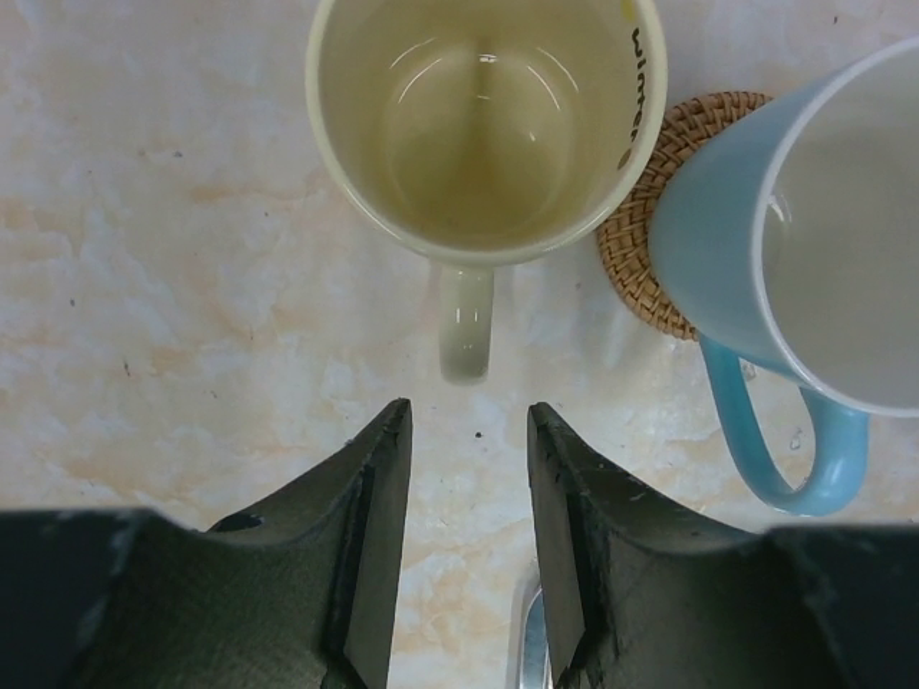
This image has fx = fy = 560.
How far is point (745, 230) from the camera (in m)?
0.122
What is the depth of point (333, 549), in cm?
6.8
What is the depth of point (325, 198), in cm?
22.4
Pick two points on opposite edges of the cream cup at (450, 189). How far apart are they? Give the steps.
Real size: about 6.6 cm
Edge pixels: (342, 189), (631, 189)
Size in the image = 631 - 342 = 289 px
